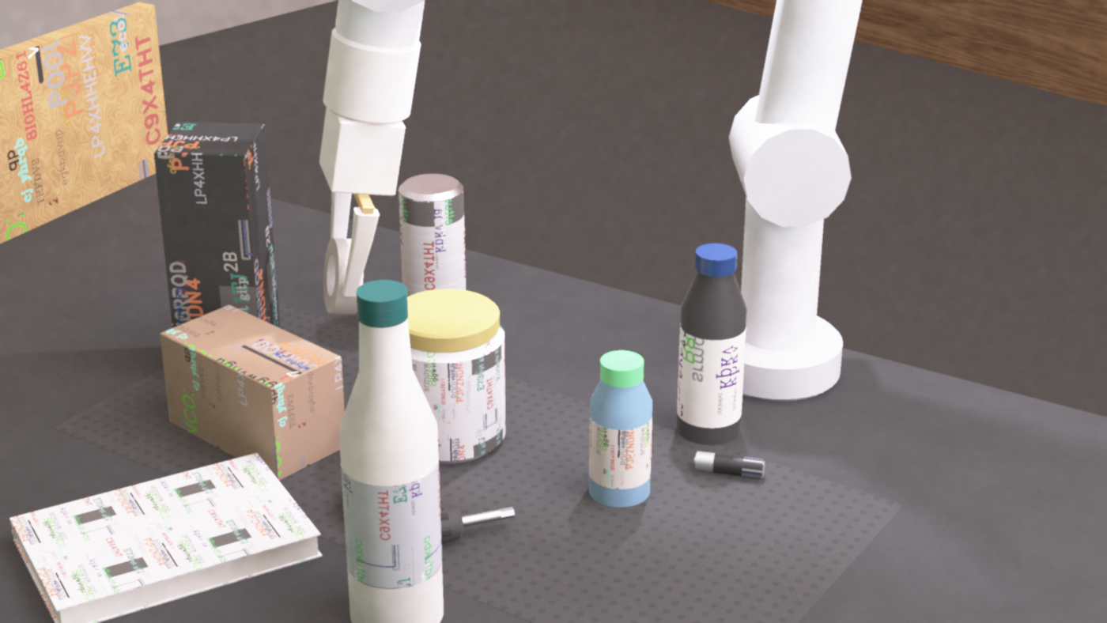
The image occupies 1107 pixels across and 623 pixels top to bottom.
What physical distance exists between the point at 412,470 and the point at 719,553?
251 millimetres

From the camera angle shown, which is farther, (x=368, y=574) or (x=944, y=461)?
(x=944, y=461)

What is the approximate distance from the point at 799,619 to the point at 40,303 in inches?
30.08

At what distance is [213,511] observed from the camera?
1212mm

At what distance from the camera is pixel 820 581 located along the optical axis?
1169mm

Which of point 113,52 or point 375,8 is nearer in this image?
point 375,8

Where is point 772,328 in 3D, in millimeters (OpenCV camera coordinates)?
(172, 13, 1382)

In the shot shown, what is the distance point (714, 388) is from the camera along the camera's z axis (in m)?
1.307

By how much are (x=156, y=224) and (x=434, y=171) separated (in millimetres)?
2035

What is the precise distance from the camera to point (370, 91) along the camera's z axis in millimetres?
1281

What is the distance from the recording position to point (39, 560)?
1159 millimetres

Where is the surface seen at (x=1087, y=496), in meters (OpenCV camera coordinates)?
(0.384, 0.133, 1.264)

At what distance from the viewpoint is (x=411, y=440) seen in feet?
3.458

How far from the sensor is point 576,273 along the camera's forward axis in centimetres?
326.5

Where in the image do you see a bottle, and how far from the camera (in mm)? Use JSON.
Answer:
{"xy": [712, 350], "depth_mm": 1293}

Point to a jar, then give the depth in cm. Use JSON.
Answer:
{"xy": [459, 369], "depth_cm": 126.4}

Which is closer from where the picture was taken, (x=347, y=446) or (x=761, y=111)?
(x=347, y=446)

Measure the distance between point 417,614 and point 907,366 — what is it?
524 mm

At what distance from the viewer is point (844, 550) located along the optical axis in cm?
120.2
